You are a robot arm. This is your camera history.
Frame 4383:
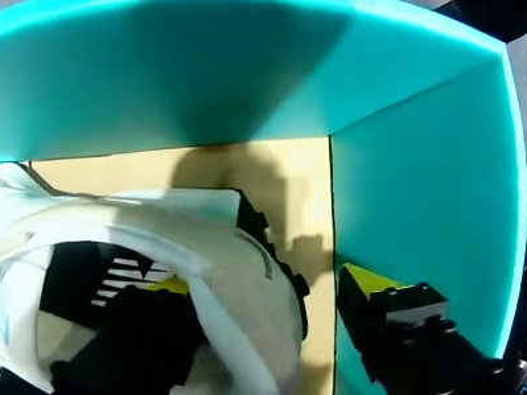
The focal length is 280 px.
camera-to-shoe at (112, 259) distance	12.0 centimeters.
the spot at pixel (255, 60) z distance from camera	6.3 centimeters.
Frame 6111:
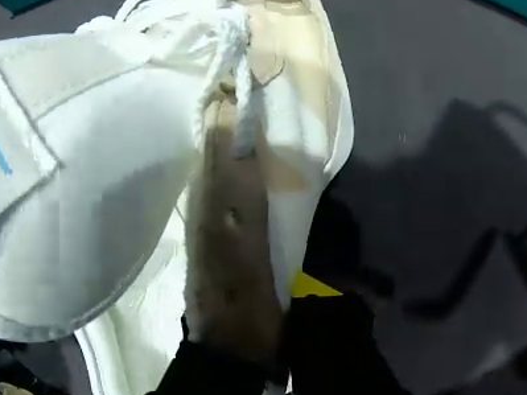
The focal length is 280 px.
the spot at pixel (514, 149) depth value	18.8 centimeters.
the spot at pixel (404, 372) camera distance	20.2 centimeters.
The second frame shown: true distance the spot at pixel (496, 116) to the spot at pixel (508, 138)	2.7 centimeters.
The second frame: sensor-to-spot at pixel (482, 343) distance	18.9 centimeters.
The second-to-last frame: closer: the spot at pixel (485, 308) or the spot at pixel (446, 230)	The spot at pixel (485, 308).
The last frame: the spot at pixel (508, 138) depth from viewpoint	18.9 centimeters.
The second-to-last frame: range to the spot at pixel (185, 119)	10.6 centimeters.
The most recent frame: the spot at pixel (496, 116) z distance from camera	19.2 centimeters.
